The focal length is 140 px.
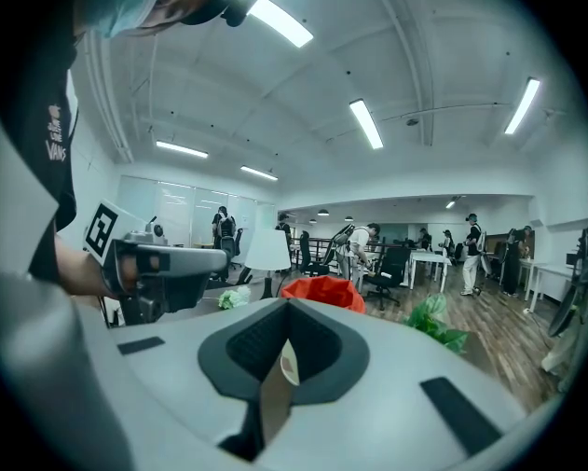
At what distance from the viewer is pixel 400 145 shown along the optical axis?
2.627 metres

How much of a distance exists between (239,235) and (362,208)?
457.8cm

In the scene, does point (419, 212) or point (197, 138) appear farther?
point (419, 212)

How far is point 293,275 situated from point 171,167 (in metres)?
4.709

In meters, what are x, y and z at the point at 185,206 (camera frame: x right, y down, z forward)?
(-3.170, -0.831, 3.451)

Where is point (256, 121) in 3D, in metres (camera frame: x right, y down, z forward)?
(-0.892, -2.743, 2.747)

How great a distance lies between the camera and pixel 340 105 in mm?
2095

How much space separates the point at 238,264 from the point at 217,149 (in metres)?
3.719

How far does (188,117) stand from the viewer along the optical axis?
2.242 m

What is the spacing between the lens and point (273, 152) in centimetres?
402.4

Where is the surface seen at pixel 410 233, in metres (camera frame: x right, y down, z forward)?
(4.070, -0.038, 4.104)

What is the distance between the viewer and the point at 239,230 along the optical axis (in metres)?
4.304

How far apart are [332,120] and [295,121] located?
33.27 inches

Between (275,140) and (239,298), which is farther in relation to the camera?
(275,140)

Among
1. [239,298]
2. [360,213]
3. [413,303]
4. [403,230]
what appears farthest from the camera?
[360,213]

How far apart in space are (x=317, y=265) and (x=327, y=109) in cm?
325.7

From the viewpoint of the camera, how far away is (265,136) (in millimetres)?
3293

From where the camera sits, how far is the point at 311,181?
468.1 centimetres

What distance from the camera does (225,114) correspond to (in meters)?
2.413

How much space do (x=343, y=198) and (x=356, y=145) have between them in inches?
59.34

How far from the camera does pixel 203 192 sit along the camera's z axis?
3.792 meters

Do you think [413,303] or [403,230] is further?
[403,230]

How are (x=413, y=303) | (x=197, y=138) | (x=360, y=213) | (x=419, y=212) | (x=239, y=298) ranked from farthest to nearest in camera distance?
(x=360, y=213)
(x=419, y=212)
(x=197, y=138)
(x=413, y=303)
(x=239, y=298)
